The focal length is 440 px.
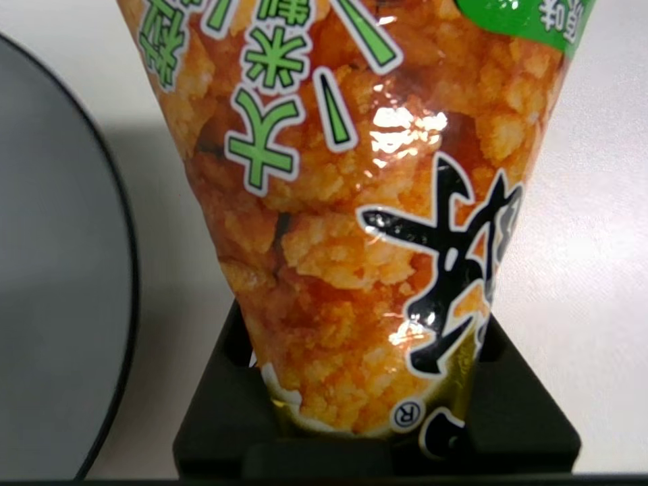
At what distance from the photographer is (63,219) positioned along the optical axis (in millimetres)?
171

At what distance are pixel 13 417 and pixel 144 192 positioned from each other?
10.0cm

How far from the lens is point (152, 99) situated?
181 mm

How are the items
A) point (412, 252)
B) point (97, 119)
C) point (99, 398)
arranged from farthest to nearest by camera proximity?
1. point (97, 119)
2. point (99, 398)
3. point (412, 252)

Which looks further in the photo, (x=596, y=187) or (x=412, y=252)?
(x=596, y=187)

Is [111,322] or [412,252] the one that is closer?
[412,252]

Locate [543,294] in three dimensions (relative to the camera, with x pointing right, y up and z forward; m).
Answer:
(0.087, -0.020, 0.172)

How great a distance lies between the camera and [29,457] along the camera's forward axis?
6.17 inches

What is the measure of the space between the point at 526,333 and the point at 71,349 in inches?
6.96

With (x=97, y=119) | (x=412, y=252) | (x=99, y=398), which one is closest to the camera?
(x=412, y=252)

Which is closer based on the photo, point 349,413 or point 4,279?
point 349,413

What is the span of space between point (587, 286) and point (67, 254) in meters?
0.206

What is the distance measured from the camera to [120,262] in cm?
16.6

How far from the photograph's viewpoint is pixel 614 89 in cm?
18.1

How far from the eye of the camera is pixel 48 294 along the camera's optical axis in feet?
0.556

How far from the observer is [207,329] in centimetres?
17.1

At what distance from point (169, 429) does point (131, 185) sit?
0.099 metres

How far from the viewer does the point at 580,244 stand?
17.4 centimetres

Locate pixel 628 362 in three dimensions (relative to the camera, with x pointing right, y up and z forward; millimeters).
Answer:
(118, -47, 169)

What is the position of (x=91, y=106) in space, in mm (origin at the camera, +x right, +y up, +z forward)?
(-98, 57, 181)

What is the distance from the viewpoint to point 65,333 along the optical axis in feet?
0.545

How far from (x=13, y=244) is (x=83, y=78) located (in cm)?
7.5

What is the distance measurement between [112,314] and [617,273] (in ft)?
0.650
